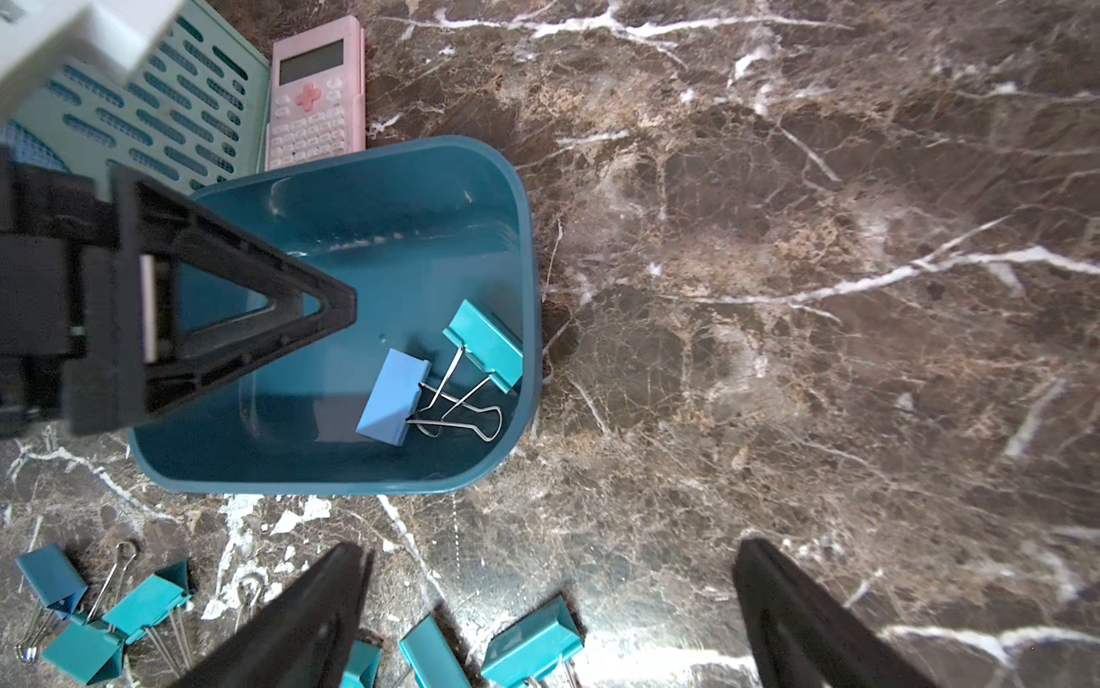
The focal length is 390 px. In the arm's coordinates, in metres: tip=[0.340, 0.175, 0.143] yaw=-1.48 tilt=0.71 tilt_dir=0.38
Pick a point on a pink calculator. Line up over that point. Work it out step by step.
Pink calculator: at (314, 94)
Spot straight below the gripper: (601, 491)
Error right in the image ≈ -0.211 m
Error up in the image ≈ 0.265 m
Image right, in the arm's axes = (cos(yaw), sin(yaw)) = (cos(-1.48), sin(-1.48)) = (0.091, -0.996)
Image up, in the arm's axes = (-sin(yaw), cos(yaw)) = (0.996, 0.091)
Move = error right × image right + error up × image up = -0.211 × (0.091, -0.996) + 0.265 × (0.996, 0.091) = (0.245, 0.234) m
Target = tip + move = (0.340, 0.175) + (0.245, 0.234) = (0.585, 0.409) m
Length of the move = √(0.245² + 0.234²) = 0.339 m
Lined up before moving (within 0.02 m)? 0.339 ≥ 0.02, so no
